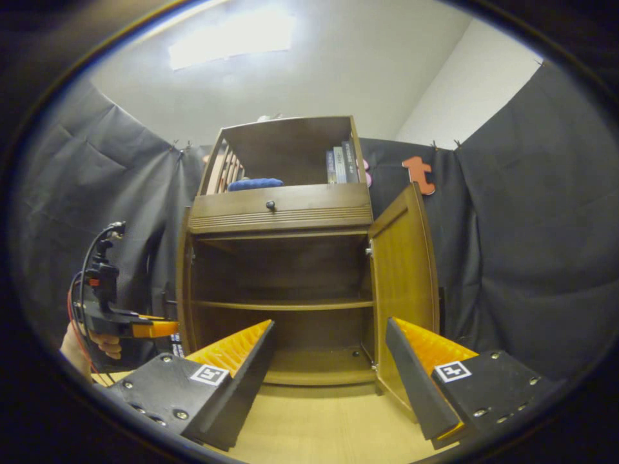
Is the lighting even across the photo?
No, a bright light glows at the top while the edges are dark.
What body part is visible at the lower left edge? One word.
Hand
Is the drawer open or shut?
Shut
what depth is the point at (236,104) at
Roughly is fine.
Around 1.74 m.
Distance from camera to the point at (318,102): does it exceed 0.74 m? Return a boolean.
true
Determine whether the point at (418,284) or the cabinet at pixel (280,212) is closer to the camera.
Going with the point at (418,284).
